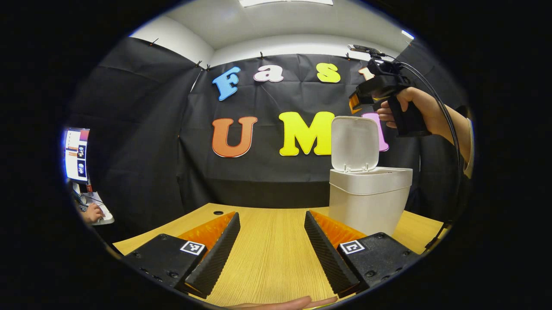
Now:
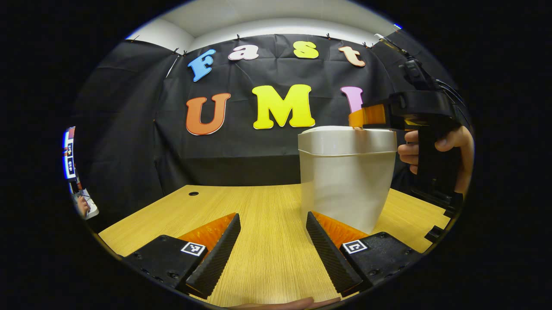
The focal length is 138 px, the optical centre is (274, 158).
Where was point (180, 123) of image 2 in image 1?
[205, 142]
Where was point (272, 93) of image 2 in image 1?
[298, 120]
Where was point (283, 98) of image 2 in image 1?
[308, 126]
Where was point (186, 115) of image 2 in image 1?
[212, 135]
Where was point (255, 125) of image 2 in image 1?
[281, 152]
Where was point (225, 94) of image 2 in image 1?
[252, 118]
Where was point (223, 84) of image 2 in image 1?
[249, 106]
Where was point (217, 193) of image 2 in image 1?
[243, 215]
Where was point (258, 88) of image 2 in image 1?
[284, 114]
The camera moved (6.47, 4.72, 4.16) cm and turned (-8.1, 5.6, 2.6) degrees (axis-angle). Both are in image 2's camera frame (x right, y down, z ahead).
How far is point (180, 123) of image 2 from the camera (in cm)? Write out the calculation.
Same point in image 1: (205, 142)
Lens distortion: too large to triangulate
Estimated depth ≈ 66.2 cm
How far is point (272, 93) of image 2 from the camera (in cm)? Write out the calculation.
Same point in image 1: (298, 120)
Lens distortion: too large to triangulate
Estimated depth ≈ 69.4 cm
